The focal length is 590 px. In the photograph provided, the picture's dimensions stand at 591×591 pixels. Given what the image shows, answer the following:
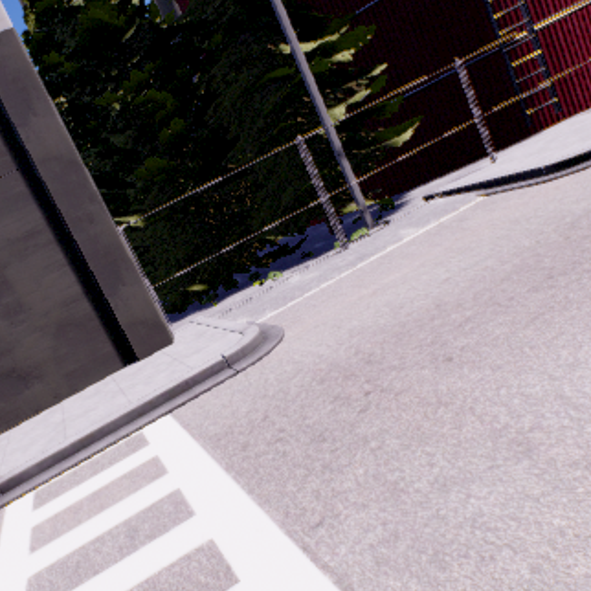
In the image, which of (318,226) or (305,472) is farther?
(318,226)

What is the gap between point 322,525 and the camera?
465cm

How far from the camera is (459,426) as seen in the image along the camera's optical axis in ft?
17.5

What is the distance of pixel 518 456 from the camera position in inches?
181

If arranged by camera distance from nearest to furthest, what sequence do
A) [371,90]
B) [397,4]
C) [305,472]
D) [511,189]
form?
[305,472] → [511,189] → [371,90] → [397,4]

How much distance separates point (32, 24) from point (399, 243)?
28536 mm

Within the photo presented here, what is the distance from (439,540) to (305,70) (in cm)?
1394

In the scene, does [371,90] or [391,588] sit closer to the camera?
[391,588]

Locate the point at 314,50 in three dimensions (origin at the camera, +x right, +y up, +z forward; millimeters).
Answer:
(415, 7173, 18471)

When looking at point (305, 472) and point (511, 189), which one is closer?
point (305, 472)

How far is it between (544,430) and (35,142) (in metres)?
11.3

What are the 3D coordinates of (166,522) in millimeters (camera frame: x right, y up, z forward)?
(-1335, -2345, 5722)

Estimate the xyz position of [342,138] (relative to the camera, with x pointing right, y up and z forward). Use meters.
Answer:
(1.18, 4.34, 17.50)

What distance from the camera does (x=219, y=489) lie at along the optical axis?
596cm

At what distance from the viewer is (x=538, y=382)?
5.53m

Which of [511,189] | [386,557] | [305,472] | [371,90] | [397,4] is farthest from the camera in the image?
[397,4]

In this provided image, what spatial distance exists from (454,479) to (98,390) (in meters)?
9.26

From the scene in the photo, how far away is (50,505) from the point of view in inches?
294

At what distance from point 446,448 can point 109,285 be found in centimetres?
956

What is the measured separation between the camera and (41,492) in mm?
8124

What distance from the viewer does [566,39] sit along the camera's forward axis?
2058cm

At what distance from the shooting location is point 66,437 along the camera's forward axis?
30.9 ft

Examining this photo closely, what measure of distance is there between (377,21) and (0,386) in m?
16.6
